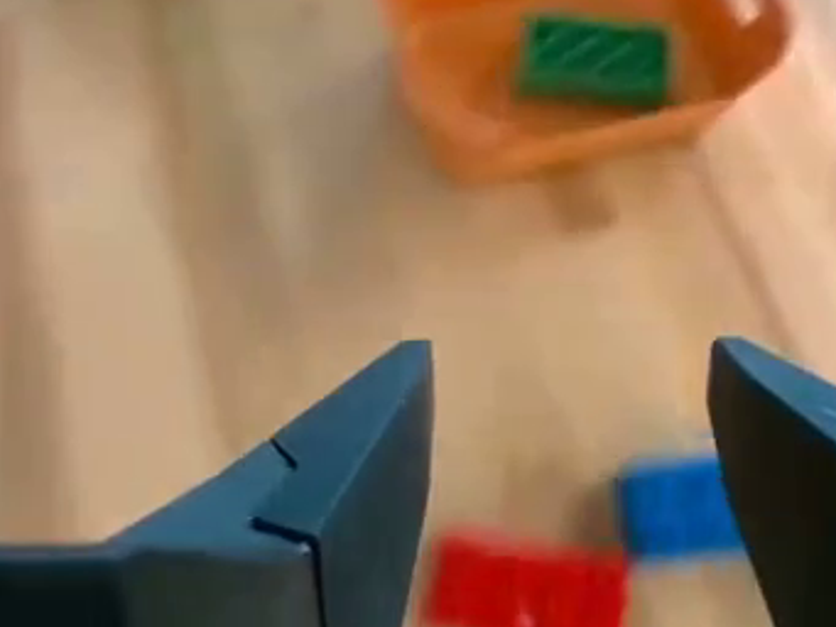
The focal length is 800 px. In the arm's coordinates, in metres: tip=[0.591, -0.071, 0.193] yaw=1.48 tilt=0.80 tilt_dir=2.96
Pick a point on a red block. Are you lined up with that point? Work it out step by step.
Red block: at (525, 589)
Going straight down, the gripper lands at: (492, 527)
Error right in the image ≈ 0.010 m
Error up in the image ≈ -0.020 m
Image right, in the arm's axes = (cos(yaw), sin(yaw)) = (cos(1.48), sin(1.48)) = (0.091, 0.996)
Image up, in the arm's axes = (-sin(yaw), cos(yaw)) = (-0.996, 0.091)
Move = error right · image right + error up · image up = 0.010 · (0.091, 0.996) + (-0.020) · (-0.996, 0.091) = (0.021, 0.008) m
New position = tip + move = (0.591, -0.071) + (0.021, 0.008) = (0.612, -0.063) m
Distance to move = √(0.021² + 0.008²) = 0.022 m
Lined up (within 0.02 m)? 0.022 ≥ 0.02, so no
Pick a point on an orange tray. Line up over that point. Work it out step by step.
Orange tray: at (469, 143)
Going straight down, the gripper lands at: (492, 527)
Error right in the image ≈ -0.013 m
Error up in the image ≈ 0.136 m
Image right, in the arm's axes = (cos(yaw), sin(yaw)) = (cos(1.48), sin(1.48)) = (0.091, 0.996)
Image up, in the arm's axes = (-sin(yaw), cos(yaw)) = (-0.996, 0.091)
Move = error right · image right + error up · image up = -0.013 · (0.091, 0.996) + 0.136 · (-0.996, 0.091) = (-0.137, -0.001) m
New position = tip + move = (0.591, -0.071) + (-0.137, -0.001) = (0.454, -0.072) m
Distance to move = √((-0.137)² + (-0.001)²) = 0.137 m
Already lined up (within 0.02 m)? 0.137 ≥ 0.02, so no
